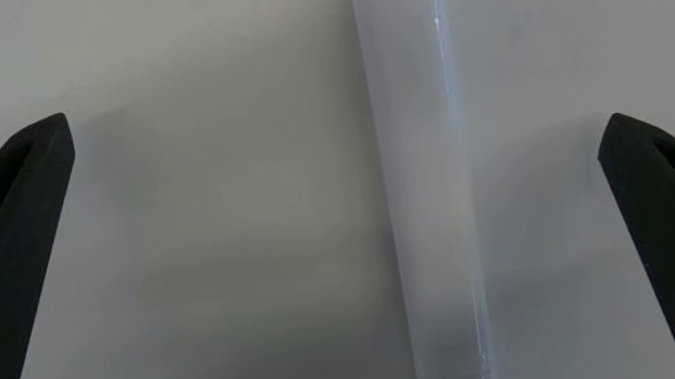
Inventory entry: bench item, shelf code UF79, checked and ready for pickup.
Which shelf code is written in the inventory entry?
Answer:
The shelf code in the entry is UF79.
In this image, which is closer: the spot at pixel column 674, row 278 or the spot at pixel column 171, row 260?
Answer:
The spot at pixel column 674, row 278.
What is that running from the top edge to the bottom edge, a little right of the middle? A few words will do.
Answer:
A long, translucent, tube-like object
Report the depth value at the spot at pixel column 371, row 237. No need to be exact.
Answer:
Roughly 15 cm.
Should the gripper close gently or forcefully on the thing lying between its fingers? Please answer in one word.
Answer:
Gently
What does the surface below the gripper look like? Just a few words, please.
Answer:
A plain, smooth, light grey surface
